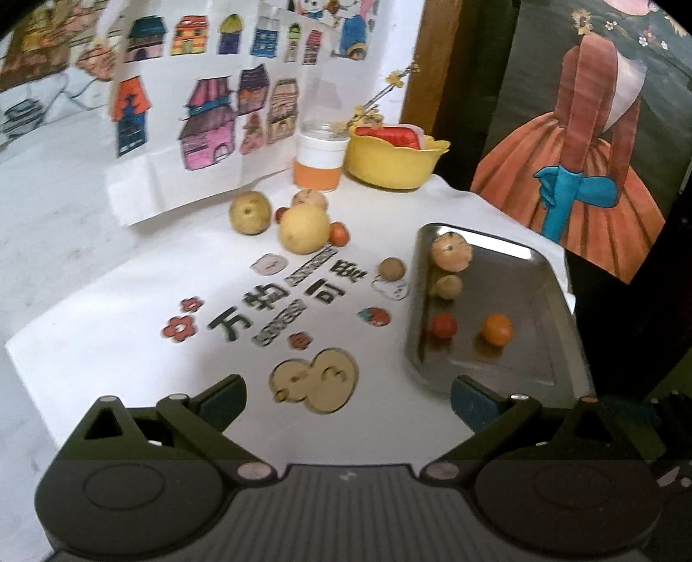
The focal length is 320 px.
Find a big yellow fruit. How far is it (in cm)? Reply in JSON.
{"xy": [303, 227], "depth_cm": 33.4}
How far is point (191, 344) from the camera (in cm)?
24.0
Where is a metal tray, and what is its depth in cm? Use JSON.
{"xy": [508, 278], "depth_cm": 39.7}
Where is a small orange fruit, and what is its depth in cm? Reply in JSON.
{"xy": [340, 237], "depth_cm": 37.7}
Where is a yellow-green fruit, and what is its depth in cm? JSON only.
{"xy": [251, 209], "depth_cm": 34.4}
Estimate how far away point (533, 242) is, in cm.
52.7
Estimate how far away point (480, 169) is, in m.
0.795
